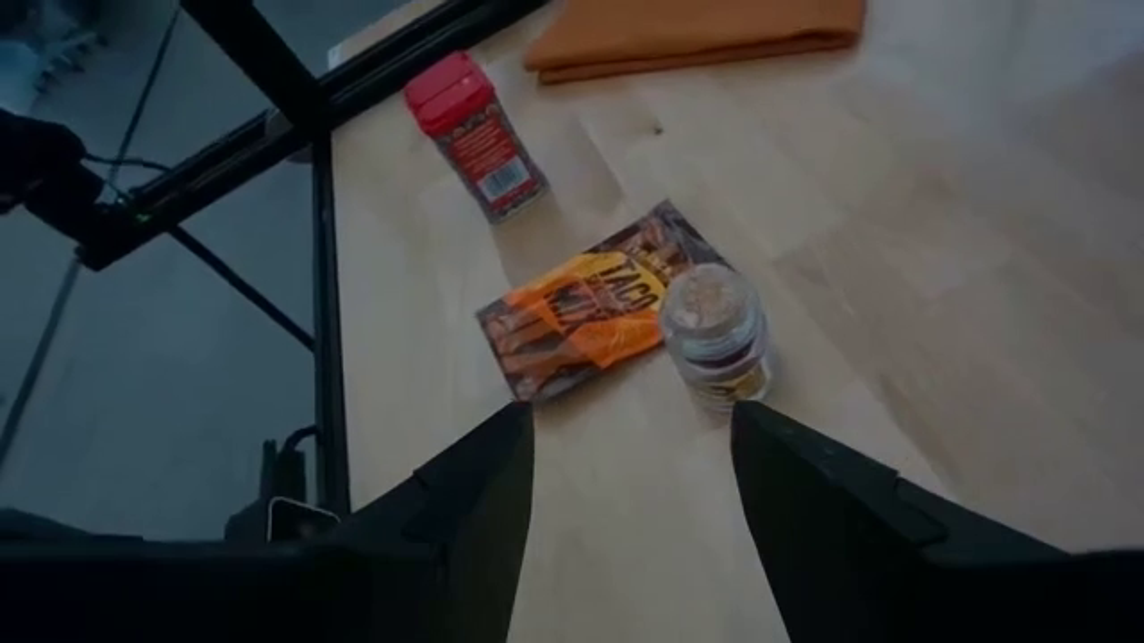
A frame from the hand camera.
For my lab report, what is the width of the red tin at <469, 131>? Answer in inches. Around 1.7 in, I'd say.
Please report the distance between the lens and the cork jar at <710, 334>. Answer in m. Close to 0.212 m.
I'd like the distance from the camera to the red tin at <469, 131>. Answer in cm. Looks like 32.9 cm.
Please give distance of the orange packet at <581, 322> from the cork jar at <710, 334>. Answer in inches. It comes to 3.5 in.
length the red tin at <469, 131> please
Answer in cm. 9.5 cm, roughly.
